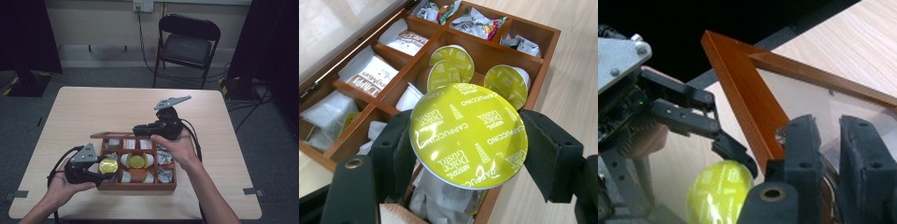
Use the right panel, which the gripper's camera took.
Of the surface at (690, 63) and the surface at (760, 195), the one in front from the camera's view is the surface at (760, 195).
From the lens, the surface at (795, 3) is about 116.3 cm away.
Looking through the camera, the surface at (876, 45) is about 43.8 cm away.
